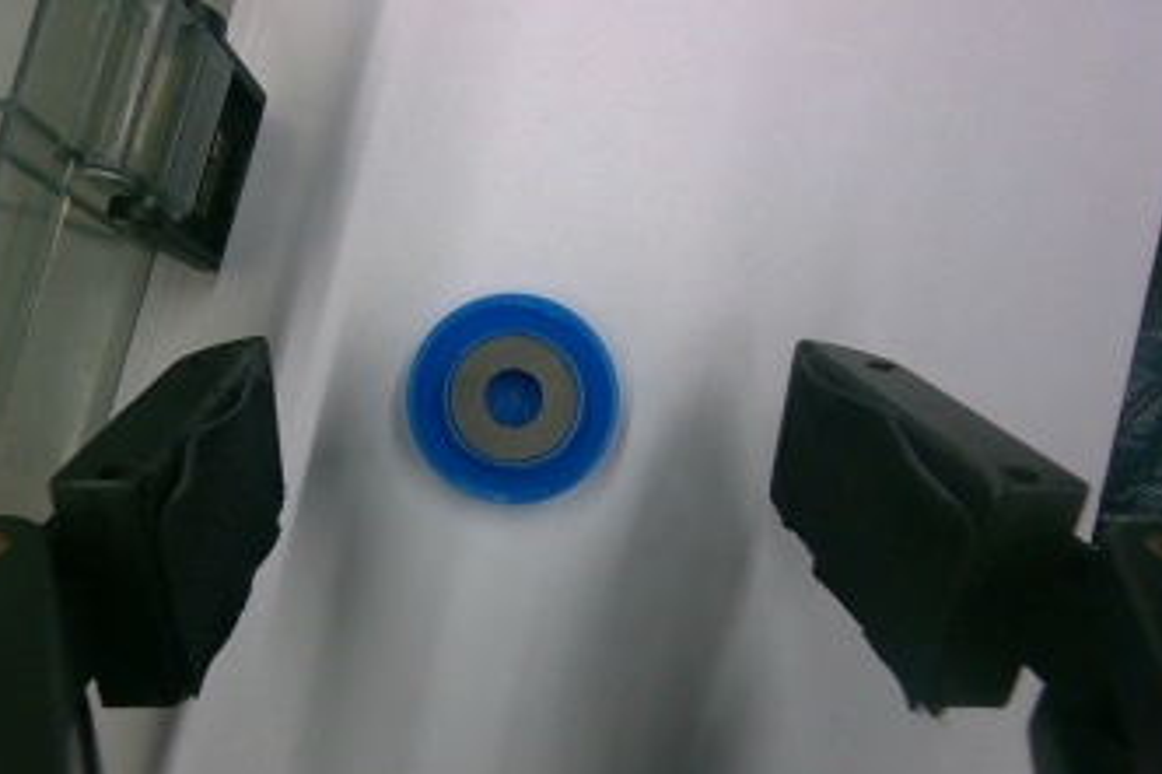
Prompt: is the blue washer near (512, 481) too wide for a gripper opening of 0.01 metres?
A. No B. Yes
Response: B. Yes

Prompt: I need to know whether the blue disc near (512, 383) is narrow enough for fingers that open to 0.05 metres. Is it?
A. No B. Yes
Response: B. Yes

